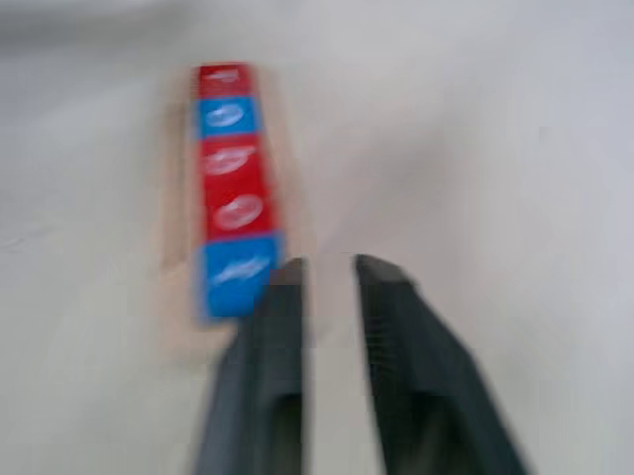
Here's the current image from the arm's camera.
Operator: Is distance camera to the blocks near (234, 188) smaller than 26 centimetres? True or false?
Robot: true
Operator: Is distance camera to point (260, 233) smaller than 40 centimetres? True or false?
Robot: true
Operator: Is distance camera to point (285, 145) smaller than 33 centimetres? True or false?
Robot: true
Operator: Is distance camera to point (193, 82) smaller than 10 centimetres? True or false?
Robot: false
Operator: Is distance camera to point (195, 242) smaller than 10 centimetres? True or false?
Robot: false
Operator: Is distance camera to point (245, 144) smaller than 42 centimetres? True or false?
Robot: true
